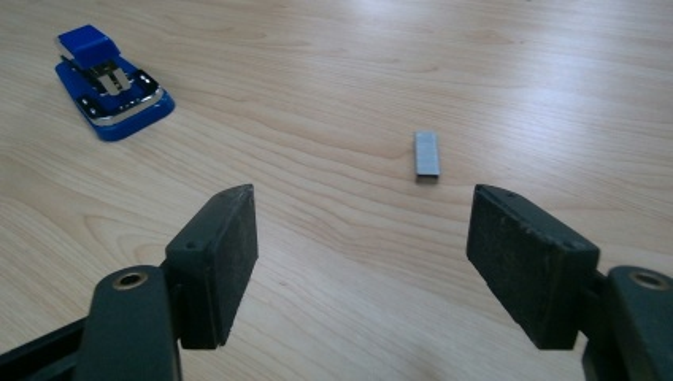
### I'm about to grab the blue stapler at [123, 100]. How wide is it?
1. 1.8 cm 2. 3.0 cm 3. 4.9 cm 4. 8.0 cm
3

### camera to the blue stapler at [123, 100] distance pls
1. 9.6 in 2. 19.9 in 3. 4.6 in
1

